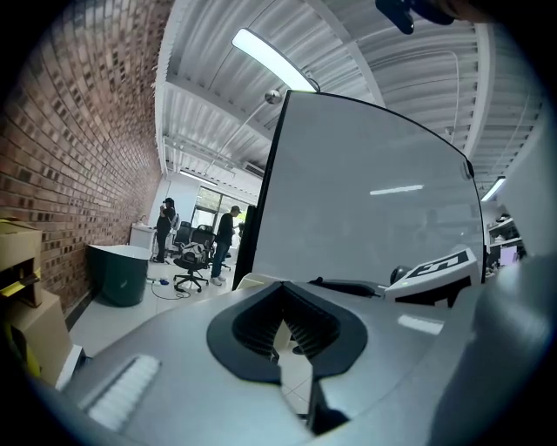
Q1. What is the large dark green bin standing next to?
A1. The brick wall

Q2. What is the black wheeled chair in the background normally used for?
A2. It is normally used for sitting on, such as while working at a desk.

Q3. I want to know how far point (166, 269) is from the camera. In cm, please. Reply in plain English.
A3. The estimated depth of point (166, 269) from the camera is 224.7 cm.

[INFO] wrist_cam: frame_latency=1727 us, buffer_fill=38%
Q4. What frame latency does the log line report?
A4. 1727 us

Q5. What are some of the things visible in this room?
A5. Brick wall, office chair, two people, dark green bin, cardboard boxes, ceiling lights

